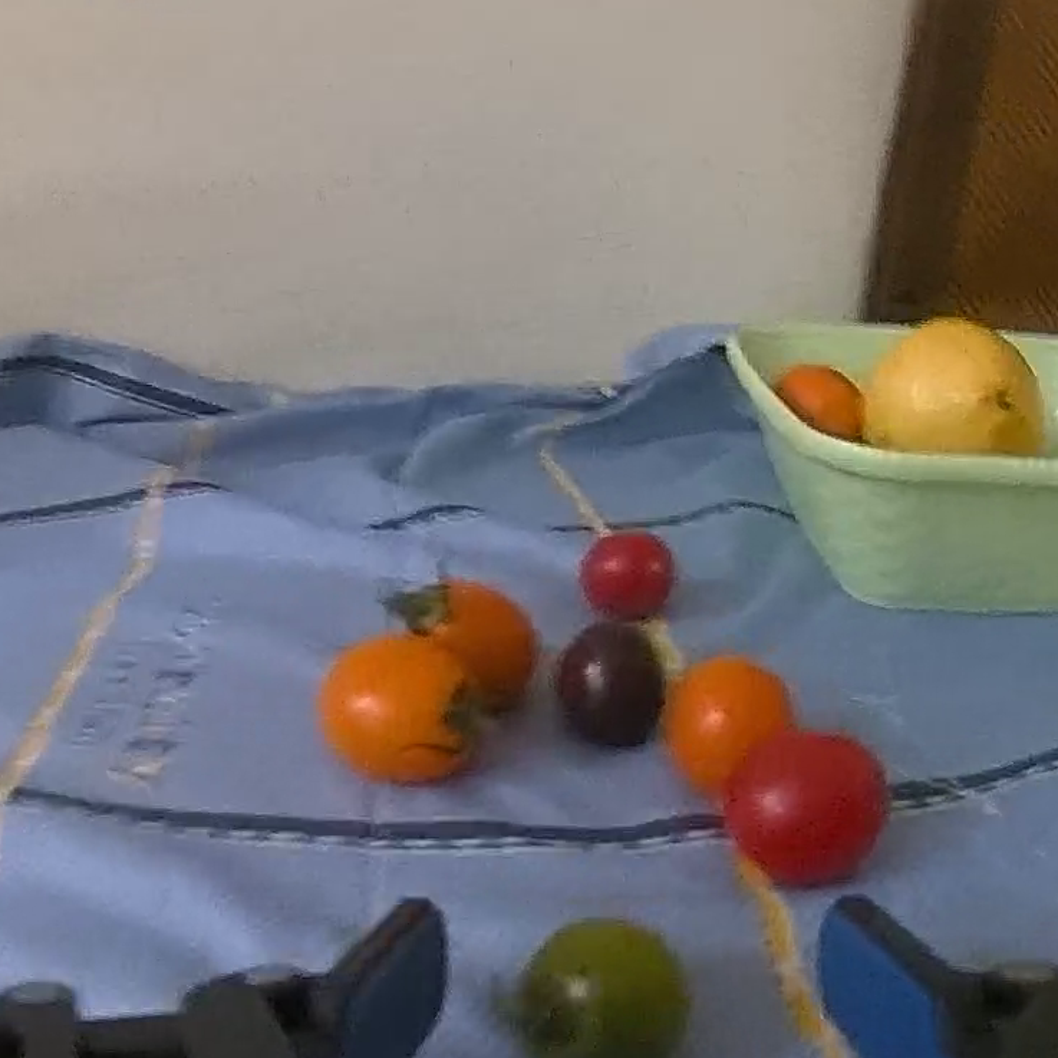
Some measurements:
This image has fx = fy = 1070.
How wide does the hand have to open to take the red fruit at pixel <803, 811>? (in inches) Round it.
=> 1 in or so.
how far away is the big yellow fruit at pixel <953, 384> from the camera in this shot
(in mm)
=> Around 337 mm.
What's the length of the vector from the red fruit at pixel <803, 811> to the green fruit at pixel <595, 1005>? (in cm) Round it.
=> Just about 6 cm.
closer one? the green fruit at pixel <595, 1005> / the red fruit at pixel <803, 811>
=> The green fruit is closest.
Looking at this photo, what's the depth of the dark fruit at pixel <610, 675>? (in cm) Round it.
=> Approximately 23 cm.
